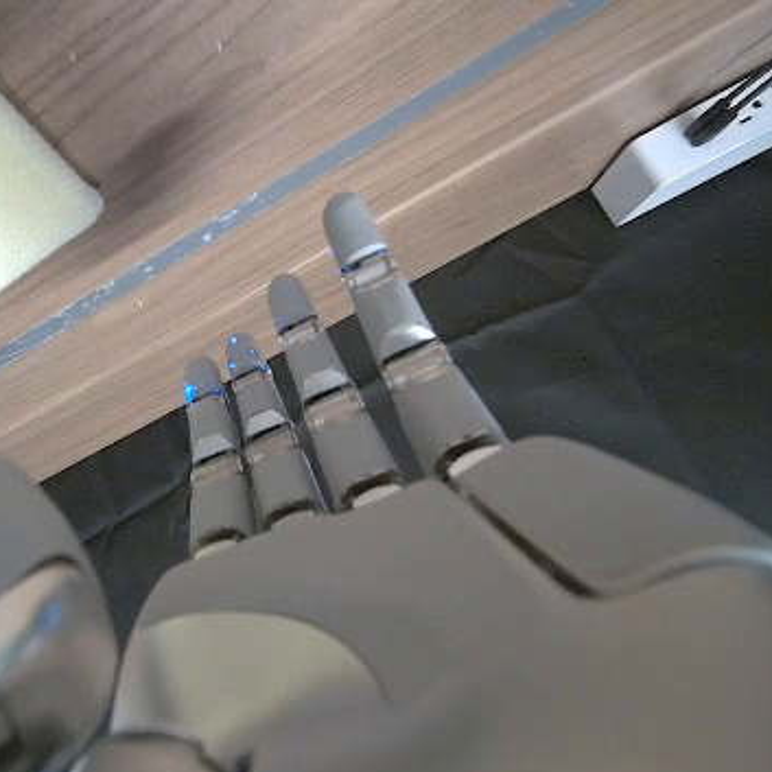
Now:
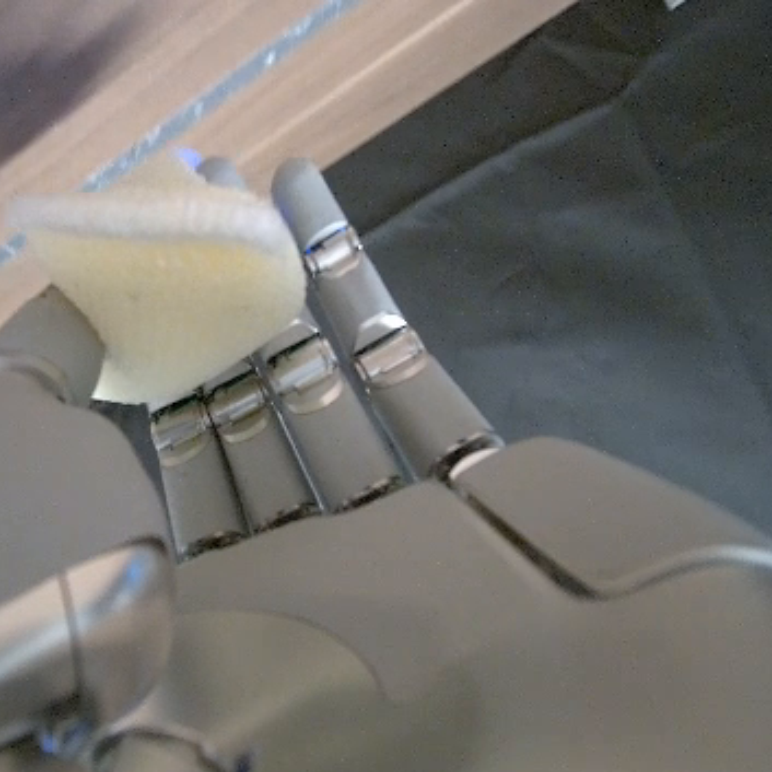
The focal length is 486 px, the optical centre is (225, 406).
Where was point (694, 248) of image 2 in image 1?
[675, 433]
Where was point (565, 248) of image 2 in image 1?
[540, 422]
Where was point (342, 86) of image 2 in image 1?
[297, 265]
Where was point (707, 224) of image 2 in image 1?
[685, 411]
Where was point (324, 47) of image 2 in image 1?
[262, 231]
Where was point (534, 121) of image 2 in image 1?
[501, 308]
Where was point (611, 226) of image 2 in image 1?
[585, 405]
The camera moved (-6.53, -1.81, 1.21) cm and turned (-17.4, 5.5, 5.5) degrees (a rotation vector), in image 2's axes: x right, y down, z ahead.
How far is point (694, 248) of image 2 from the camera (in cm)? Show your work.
Same point in image 1: (675, 433)
Lens distortion: small, but non-square pixels can throw off triangulation
Depth: about 41.0 cm
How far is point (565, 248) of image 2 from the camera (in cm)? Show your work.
Same point in image 1: (540, 422)
Lens distortion: small, but non-square pixels can throw off triangulation
Depth: about 42.7 cm
